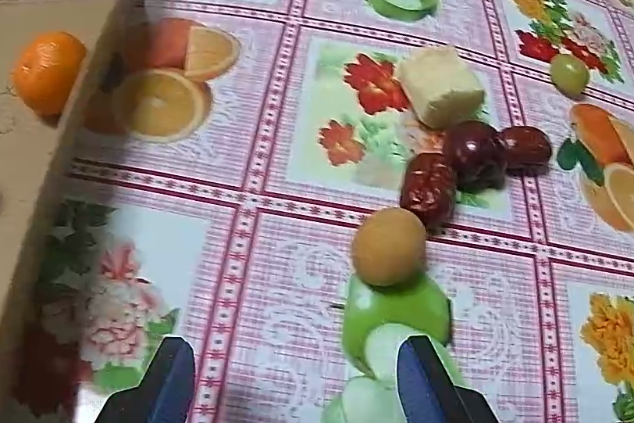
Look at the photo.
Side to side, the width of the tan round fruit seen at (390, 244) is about 2.5 cm.
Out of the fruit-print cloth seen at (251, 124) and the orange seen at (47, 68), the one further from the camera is the fruit-print cloth.
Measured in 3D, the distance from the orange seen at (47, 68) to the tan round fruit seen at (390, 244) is 15.0 cm.
